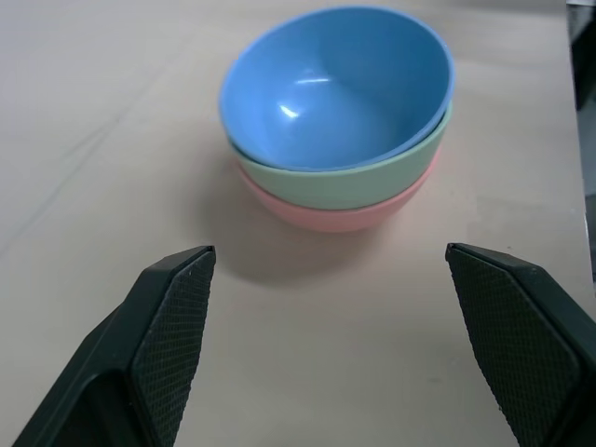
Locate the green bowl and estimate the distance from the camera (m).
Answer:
(347, 184), 0.180 m

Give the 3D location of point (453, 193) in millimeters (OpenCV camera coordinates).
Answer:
(109, -23, 256)

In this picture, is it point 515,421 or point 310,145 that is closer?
point 515,421

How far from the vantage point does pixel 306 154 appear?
0.255 meters

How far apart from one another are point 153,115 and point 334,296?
237mm

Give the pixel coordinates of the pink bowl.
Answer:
[337, 216]

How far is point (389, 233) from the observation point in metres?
0.242

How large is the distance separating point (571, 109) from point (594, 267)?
14.7 cm

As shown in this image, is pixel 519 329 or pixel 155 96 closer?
pixel 519 329

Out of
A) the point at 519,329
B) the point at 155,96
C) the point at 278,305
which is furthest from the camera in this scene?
the point at 155,96

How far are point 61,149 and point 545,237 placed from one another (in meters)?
0.383

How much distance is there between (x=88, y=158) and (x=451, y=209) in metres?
0.292

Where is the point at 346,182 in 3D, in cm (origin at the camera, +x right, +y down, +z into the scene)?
(2.3, -2.1, 17.8)

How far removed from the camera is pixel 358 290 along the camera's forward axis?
222 mm

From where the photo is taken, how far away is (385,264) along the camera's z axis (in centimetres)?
22.9

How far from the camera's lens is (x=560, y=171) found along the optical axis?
10.25 inches

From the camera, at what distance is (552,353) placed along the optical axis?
0.201ft

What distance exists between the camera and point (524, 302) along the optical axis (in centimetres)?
6.8

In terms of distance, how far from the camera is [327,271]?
231 mm
